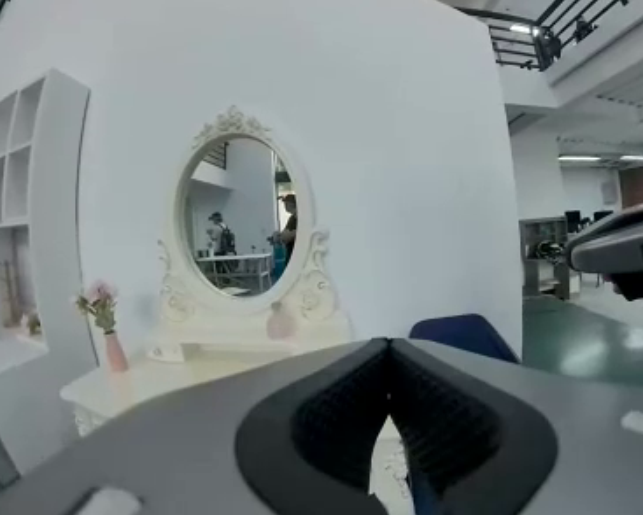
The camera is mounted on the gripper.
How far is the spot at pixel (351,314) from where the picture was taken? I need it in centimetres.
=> 88.9 centimetres
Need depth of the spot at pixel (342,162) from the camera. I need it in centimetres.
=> 82.5 centimetres
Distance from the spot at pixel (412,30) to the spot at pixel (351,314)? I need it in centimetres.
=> 107.6 centimetres
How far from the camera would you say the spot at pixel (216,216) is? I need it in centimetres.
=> 94.0 centimetres
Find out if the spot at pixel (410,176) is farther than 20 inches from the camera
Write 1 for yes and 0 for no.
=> 1
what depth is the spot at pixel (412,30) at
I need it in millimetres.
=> 731 millimetres
